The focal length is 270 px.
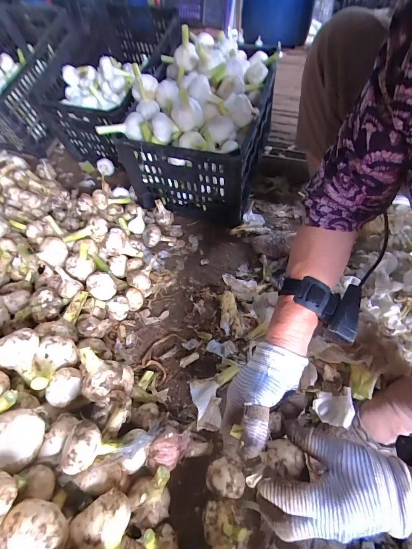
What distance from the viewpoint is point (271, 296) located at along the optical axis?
1.836ft

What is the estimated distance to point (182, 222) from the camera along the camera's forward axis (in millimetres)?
748

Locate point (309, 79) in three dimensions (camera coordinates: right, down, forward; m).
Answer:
(0.172, -0.324, 0.446)

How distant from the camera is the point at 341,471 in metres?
0.24

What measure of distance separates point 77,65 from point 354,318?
1017mm

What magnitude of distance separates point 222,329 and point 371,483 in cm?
33.0

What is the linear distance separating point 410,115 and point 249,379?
281 mm

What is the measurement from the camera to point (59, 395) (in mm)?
363

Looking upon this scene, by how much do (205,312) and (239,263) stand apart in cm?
16.1

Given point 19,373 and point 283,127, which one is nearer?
point 19,373

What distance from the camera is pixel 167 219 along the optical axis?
0.73 meters

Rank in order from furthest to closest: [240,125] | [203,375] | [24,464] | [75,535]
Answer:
[240,125] → [203,375] → [24,464] → [75,535]

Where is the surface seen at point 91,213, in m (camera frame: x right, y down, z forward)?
(-0.284, -0.151, 0.669)

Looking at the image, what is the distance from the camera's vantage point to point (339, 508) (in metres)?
0.22

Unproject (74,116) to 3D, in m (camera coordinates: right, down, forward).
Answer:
(-0.371, -0.446, 0.756)

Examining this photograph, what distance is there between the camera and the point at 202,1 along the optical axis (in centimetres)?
170.7

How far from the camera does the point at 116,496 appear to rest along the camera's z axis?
0.29 meters

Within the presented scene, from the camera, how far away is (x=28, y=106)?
0.87 m

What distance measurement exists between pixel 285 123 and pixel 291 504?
45.94 inches

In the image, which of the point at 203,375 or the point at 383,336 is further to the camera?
the point at 203,375

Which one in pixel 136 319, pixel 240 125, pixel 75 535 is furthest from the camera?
pixel 240 125

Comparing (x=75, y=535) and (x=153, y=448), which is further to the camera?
(x=153, y=448)

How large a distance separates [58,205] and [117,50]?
0.75 metres
